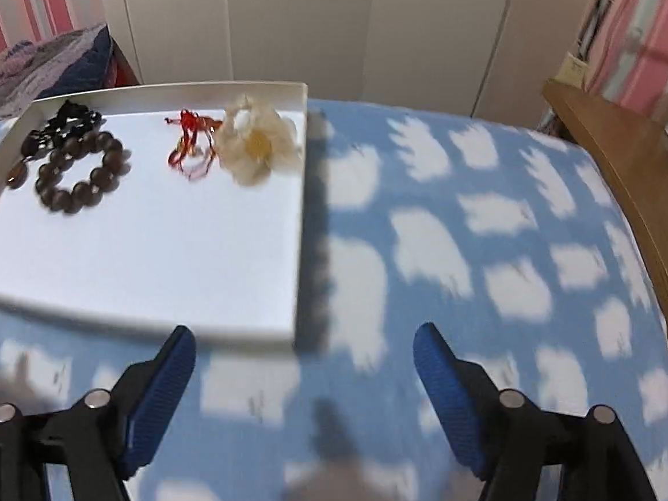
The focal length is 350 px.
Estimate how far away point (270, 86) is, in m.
0.313
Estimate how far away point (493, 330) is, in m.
0.210
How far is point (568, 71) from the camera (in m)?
0.687
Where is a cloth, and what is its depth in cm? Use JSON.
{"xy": [302, 476], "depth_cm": 16.2}
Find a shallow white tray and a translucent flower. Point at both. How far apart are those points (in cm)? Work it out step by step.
Shallow white tray: at (168, 250), depth ≈ 24.2 cm
Translucent flower: at (255, 143), depth ≈ 28.0 cm
Difference across the image ≈ 10.3 cm
Depth difference = 28.0 - 24.2 = 3.8 cm
Total distance = √(difference across the image² + depth difference²) = √(10.3² + 3.8²) = 11.0 cm
